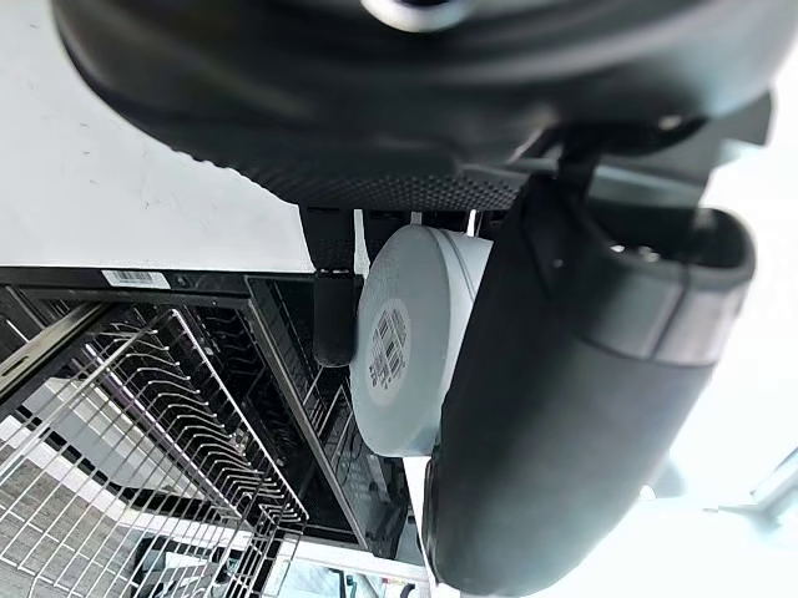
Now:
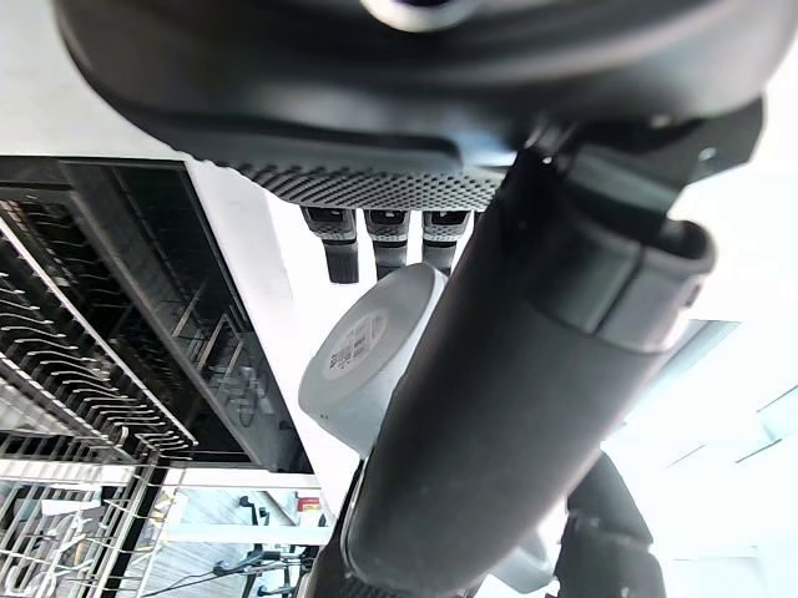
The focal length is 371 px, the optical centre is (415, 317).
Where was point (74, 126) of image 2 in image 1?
[252, 233]
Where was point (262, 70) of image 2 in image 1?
on the gripper
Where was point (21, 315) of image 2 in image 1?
[175, 383]
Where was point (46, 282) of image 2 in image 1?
[200, 354]
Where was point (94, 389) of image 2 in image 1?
[223, 449]
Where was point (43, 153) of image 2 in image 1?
[221, 254]
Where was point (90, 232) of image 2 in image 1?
[249, 318]
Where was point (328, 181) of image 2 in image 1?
on the gripper
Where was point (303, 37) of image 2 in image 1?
on the gripper
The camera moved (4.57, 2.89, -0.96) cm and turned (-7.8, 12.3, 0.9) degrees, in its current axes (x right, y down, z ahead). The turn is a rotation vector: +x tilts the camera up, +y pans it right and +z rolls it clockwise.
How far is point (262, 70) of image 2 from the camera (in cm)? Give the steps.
Match in image 1: it moves with the camera, so can't triangulate
Estimated depth: about 4.2 cm
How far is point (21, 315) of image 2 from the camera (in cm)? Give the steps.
Match in image 1: (175, 383)
Lens distortion: small
Without the rotation = (175, 383) rotated by (7.8, -12.3, -0.9) degrees = (48, 344)
Disparity in y = 344 - 315 = 29 px
Pixels from centre = 344 - 317 = 27 px
Depth = (focal length * move down - pixels from centre * move ahead) / disparity = (371 * 2.89 - 27 * (-0.96)) / 29 = (1072.19 - (-25.92)) / 29 = 1098.11 / 29 = 37.9 cm
